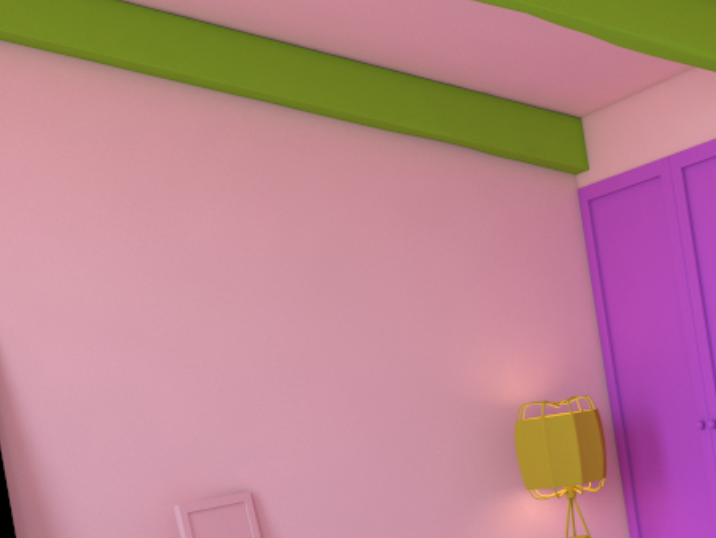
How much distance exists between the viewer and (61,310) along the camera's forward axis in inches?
255

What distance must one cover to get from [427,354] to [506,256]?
700 mm

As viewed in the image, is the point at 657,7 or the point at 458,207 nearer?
the point at 657,7

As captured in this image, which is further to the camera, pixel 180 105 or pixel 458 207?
pixel 458 207

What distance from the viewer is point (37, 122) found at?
656 centimetres

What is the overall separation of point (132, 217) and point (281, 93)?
925 mm

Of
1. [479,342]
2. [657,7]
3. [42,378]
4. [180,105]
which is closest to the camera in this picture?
[657,7]

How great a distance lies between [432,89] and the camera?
23.7ft

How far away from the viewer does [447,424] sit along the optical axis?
7.13 m

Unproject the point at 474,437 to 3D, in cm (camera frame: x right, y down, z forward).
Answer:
(59, 86, 718)

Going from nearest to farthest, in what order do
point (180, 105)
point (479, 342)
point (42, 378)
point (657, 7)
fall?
1. point (657, 7)
2. point (42, 378)
3. point (180, 105)
4. point (479, 342)

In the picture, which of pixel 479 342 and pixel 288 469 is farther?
pixel 479 342

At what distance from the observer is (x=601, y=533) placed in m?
7.39

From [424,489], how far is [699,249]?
5.87 ft

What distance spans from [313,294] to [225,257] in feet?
1.53

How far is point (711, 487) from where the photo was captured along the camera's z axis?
6.77 metres

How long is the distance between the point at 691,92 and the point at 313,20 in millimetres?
1794

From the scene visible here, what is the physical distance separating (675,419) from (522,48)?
2.00 m

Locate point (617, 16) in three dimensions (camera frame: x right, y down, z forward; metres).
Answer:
(1.02, -0.99, 5.60)

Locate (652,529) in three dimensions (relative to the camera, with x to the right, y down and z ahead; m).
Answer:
(1.54, 1.36, 7.30)

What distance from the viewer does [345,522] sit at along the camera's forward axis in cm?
684

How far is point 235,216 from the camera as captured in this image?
22.5ft

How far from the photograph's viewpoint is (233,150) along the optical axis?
690cm
